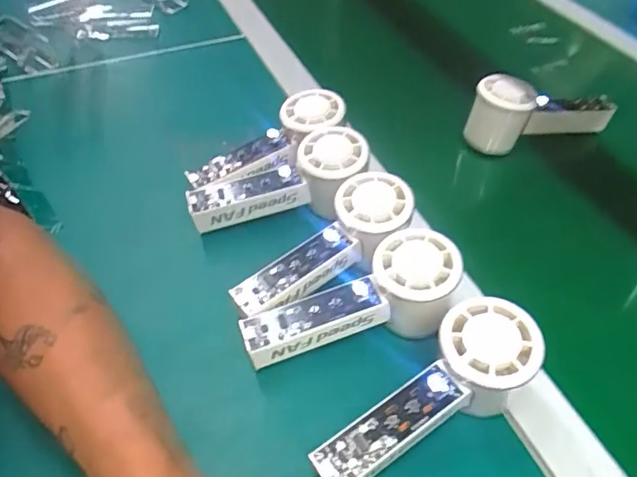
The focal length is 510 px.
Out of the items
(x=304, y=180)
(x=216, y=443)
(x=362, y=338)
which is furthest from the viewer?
(x=304, y=180)

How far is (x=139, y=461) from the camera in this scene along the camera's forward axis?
25.0 cm

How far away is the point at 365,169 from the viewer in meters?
0.391

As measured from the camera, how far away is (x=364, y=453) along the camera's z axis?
27.9 centimetres

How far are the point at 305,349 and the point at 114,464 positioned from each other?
0.133 m

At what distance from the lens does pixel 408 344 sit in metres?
0.358

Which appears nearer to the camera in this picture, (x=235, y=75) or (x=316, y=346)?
(x=316, y=346)

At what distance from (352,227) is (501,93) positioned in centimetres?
25.8

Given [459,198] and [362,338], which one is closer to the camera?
[362,338]

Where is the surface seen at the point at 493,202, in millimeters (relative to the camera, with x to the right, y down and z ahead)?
(197, -41, 576)

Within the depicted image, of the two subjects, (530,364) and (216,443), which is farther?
(216,443)

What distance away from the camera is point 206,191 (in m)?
0.415

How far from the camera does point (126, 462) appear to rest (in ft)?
0.823

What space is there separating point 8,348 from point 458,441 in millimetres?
272

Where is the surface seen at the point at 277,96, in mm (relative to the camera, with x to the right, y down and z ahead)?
(-52, -182, 652)

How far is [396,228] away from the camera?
35.5 centimetres

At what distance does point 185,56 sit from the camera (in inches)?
27.95

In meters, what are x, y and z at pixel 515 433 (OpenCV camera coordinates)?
(0.122, 0.121, 0.316)

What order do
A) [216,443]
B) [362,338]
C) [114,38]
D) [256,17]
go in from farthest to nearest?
[114,38] > [256,17] > [362,338] > [216,443]

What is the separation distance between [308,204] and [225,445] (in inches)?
7.84

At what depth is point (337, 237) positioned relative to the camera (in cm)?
37.1

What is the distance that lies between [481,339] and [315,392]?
11.5 cm

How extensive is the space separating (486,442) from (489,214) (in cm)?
32.4
